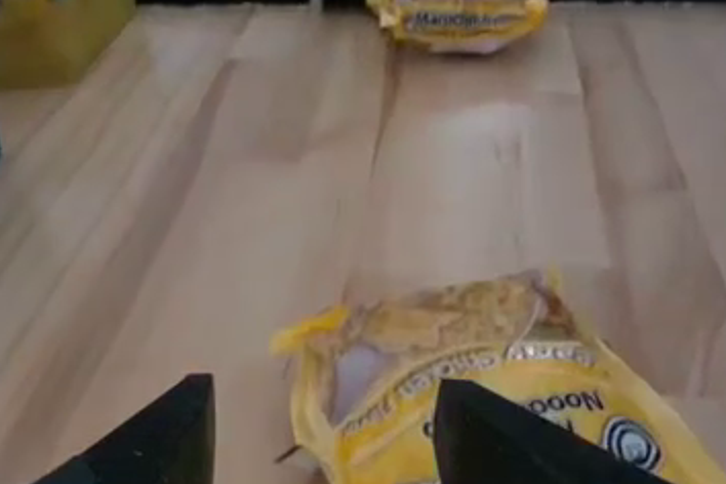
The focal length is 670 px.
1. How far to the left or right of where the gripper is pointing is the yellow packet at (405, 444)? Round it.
Lining my fingers up with the yellow packet at (405, 444) takes a sideways move of 4 centimetres right.
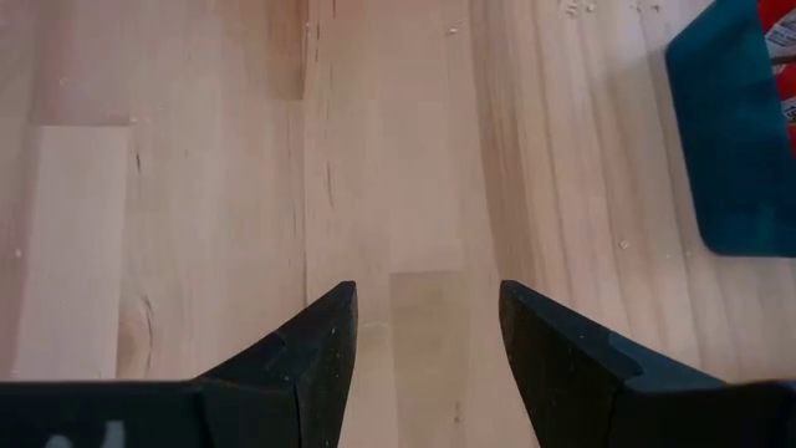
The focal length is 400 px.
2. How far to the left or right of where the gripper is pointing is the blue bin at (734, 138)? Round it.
Lining my fingers up with the blue bin at (734, 138) takes a sideways move of 21 centimetres right.
